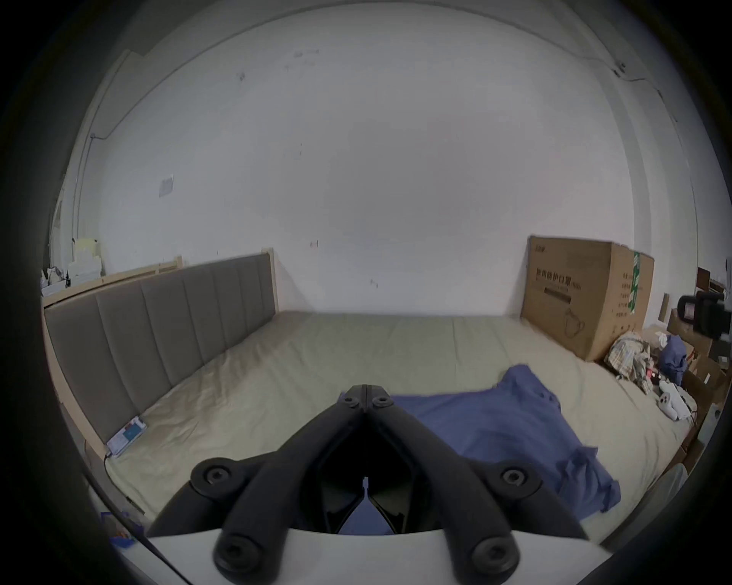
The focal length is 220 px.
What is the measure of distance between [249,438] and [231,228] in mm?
1265

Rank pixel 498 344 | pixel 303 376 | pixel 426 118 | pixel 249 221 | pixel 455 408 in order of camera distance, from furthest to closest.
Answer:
pixel 249 221 → pixel 426 118 → pixel 498 344 → pixel 303 376 → pixel 455 408

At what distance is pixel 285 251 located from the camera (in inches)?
46.76

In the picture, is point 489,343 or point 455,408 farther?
point 489,343

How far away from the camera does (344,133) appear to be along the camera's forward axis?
1.00m

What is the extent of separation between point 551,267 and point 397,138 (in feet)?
3.52

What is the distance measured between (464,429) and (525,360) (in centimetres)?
45.0

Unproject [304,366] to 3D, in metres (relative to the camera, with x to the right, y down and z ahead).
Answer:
(-0.206, 0.245, 0.672)

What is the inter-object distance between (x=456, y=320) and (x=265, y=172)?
54.87 inches

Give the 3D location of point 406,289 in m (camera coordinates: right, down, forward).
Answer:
(0.220, -0.022, 1.177)

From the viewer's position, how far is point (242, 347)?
2.538 feet

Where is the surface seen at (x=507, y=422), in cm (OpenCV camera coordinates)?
(33.8, 31.3, 38.7)

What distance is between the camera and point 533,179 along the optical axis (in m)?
0.93

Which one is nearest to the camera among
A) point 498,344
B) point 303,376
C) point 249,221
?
point 303,376

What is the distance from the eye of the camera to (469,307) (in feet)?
3.83

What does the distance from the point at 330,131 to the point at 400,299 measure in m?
1.05

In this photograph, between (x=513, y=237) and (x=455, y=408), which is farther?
(x=513, y=237)

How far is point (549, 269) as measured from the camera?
855 mm

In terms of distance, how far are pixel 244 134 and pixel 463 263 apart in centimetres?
161.5

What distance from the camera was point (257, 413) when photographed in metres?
0.45

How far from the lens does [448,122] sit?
92.3 centimetres

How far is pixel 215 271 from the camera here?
2.321ft

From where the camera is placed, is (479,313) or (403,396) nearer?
(403,396)
